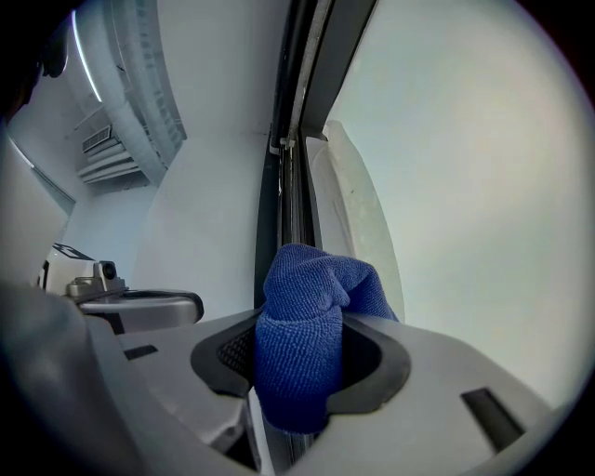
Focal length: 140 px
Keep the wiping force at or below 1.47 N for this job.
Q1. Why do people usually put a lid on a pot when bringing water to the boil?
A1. The lid traps heat, so the water boils sooner.

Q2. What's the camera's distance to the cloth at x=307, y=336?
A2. around 7.0 cm

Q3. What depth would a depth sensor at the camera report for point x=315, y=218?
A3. around 17.1 cm

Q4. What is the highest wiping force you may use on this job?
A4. 1.47 N

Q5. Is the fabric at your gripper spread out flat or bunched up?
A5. It is bunched up.

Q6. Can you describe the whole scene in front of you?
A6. My gripper is in the foreground, with a bunched-up blue textured cloth between its dark jaws. Behind it are a dark vertical frame, plain white surfaces and a pale, cloudy panel on the right. On the left I can see a device with a small camera-like lens, and bright strip lights further up.

